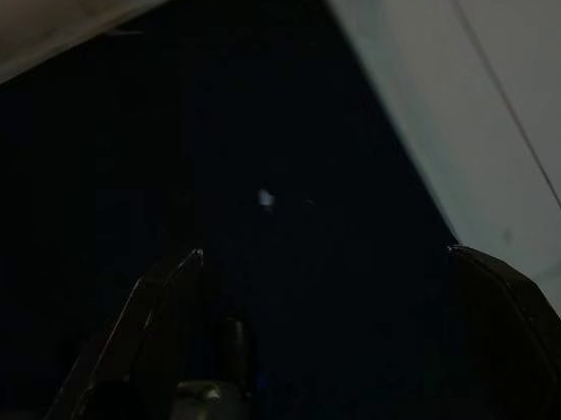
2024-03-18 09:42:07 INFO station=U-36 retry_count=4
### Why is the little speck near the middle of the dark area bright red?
The little speck isn't bright red; it looks pale, whitish or light grey.

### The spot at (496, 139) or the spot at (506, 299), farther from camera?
the spot at (496, 139)

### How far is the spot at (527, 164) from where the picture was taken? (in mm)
662 mm

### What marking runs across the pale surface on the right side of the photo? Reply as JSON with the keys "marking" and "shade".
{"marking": "thin straight line", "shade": "dark"}

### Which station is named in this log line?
Station U-36

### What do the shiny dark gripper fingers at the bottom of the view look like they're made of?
They look like smooth, glossy plastic or metal, but it's too dark to be certain.

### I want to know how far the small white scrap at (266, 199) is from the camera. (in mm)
669 mm

